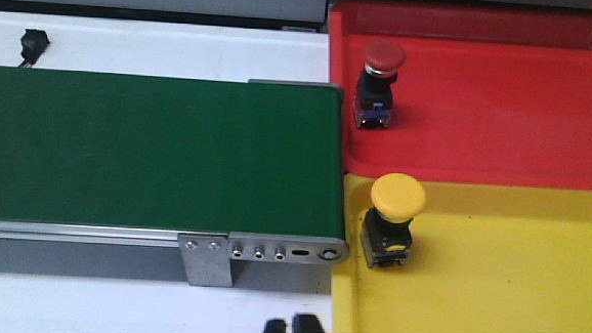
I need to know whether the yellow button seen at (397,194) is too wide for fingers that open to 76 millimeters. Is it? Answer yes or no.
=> No
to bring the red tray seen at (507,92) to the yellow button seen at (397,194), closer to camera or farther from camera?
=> Closer
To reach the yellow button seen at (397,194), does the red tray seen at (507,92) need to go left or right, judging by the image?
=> Left
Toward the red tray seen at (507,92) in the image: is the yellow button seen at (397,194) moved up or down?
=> Up
